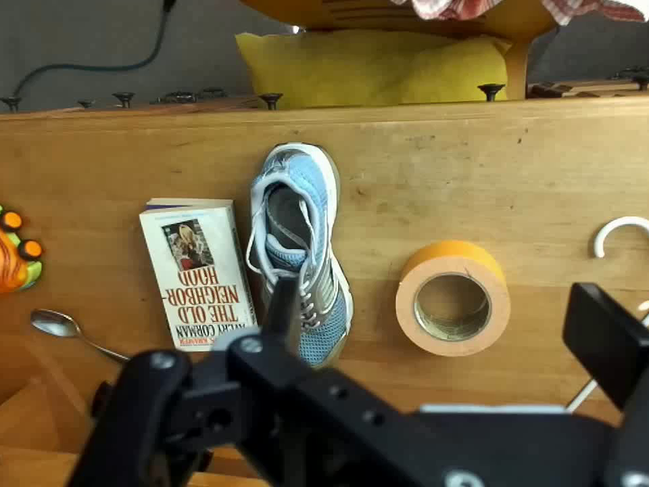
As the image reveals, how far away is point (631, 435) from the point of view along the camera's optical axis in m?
0.077

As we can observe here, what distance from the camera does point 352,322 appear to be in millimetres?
602

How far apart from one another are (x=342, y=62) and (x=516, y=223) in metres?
0.383

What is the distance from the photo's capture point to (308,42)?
0.766m

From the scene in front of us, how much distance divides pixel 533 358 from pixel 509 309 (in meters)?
0.105

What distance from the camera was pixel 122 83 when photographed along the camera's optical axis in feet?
4.424

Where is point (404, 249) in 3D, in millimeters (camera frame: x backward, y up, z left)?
(-556, -7, -90)

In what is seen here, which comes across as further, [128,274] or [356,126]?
[128,274]

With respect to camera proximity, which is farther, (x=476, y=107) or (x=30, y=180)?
(x=30, y=180)

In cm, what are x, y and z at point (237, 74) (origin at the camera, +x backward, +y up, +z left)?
(-126.4, 42.8, 21.9)

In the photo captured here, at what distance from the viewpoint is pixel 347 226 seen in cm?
56.2

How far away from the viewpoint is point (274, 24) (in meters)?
1.206

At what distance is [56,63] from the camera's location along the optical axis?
1.366 metres

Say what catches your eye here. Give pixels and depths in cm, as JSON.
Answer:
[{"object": "yellow tape roll", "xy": [455, 264], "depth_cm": 50.0}, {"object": "Old Neighborhood paperback", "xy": [199, 276], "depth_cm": 57.3}]

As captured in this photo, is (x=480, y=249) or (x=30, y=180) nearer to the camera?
(x=480, y=249)

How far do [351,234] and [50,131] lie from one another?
384 mm

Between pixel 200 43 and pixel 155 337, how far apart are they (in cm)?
87.0

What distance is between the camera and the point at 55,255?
26.18 inches
